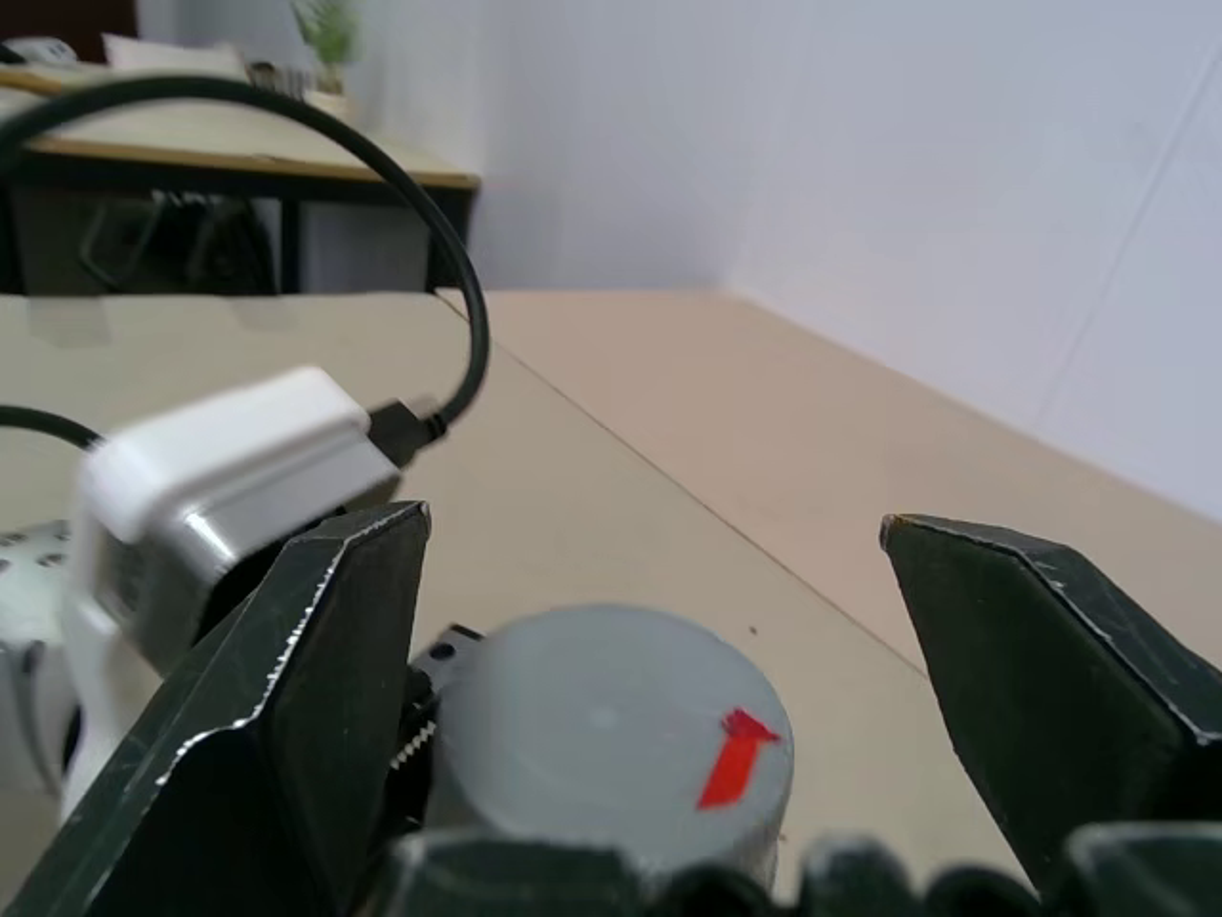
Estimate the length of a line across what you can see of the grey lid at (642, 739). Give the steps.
Physical span ≈ 4.6 cm
Endpoints: (443, 698), (791, 770)
Span in the image = √((791 - 443)² + (770 - 698)²) = 355 px
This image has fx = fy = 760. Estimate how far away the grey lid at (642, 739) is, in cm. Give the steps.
Distance = focal length × physical span / span in the image = 760 × 4.6 / 355 = 9.8 cm
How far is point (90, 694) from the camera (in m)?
0.125
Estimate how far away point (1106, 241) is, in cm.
59.5
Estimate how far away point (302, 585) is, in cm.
6.9
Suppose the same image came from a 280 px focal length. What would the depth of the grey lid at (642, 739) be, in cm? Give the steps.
Distance = focal length × physical span / span in the image = 280 × 4.6 / 355 = 3.6 cm
